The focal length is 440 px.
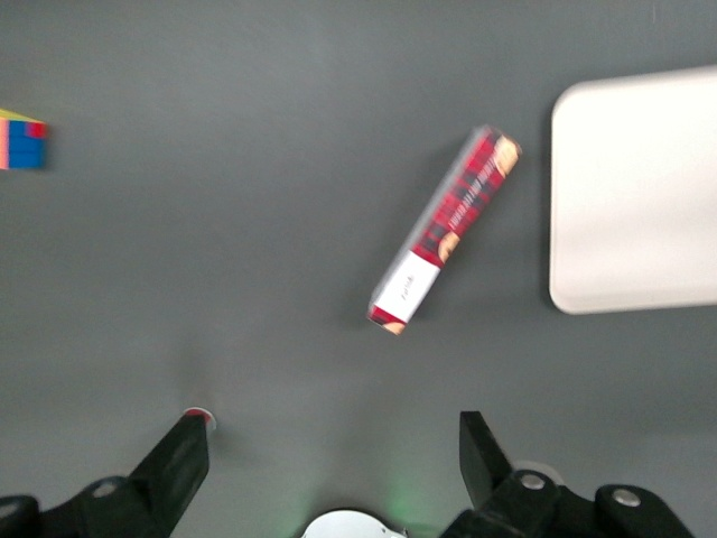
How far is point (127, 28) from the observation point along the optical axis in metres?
0.480

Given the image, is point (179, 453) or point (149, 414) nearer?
point (179, 453)

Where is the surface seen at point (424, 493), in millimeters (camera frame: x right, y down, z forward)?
(95, 332, 656)

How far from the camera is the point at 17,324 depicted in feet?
1.962

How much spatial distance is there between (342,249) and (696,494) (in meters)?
0.625

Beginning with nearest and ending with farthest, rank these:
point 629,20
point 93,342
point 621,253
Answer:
point 629,20 < point 621,253 < point 93,342

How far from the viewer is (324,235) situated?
54.6 cm

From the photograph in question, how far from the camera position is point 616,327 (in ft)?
1.859

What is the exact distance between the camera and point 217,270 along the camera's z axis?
1.849 ft

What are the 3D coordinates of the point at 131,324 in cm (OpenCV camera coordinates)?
(-31.5, 6.8, 59.2)

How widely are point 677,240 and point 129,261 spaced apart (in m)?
0.684

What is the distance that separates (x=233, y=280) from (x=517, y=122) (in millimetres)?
396

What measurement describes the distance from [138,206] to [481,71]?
43.9 centimetres

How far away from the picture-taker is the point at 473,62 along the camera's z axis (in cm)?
47.7

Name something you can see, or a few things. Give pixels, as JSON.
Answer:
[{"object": "whole red cookie box", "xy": [446, 228]}, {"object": "tray", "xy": [632, 189]}]

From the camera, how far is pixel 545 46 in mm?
468

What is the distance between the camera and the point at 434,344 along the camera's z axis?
0.586 meters

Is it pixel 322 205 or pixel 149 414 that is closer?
pixel 322 205
